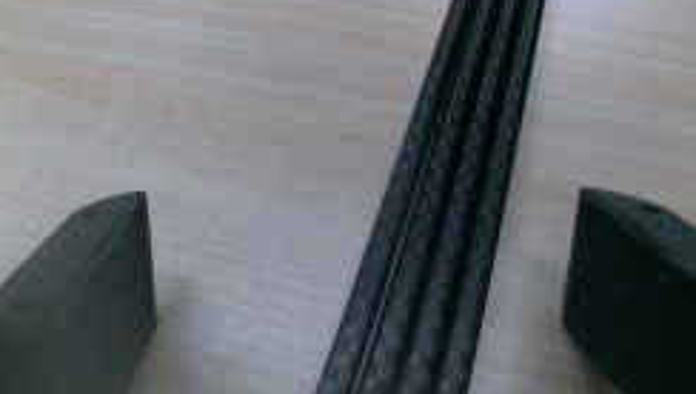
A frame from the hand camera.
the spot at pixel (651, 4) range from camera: 6in
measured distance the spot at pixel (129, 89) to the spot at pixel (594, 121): 4in
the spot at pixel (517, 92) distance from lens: 5in
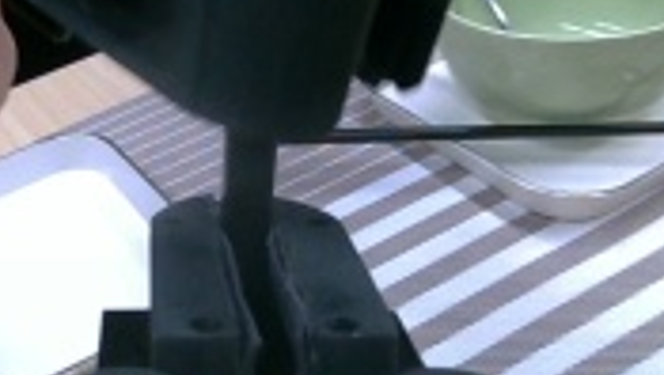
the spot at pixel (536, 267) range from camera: 13in
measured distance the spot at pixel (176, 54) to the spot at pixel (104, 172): 13in
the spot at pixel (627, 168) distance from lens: 15in
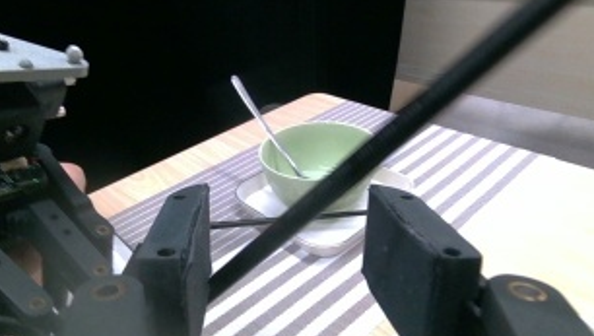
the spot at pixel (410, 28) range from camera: 71in
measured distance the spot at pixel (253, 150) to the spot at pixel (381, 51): 38in
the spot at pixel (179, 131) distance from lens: 38in
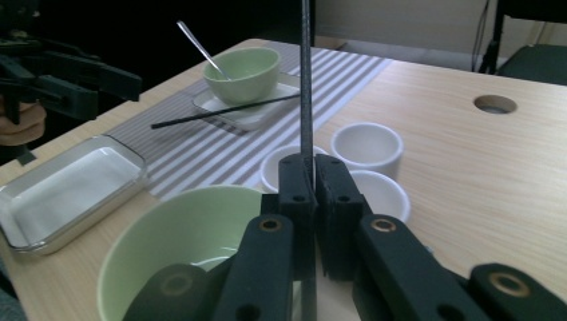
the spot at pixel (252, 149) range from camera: 15in
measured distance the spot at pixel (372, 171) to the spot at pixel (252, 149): 8in
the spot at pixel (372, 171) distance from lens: 9in
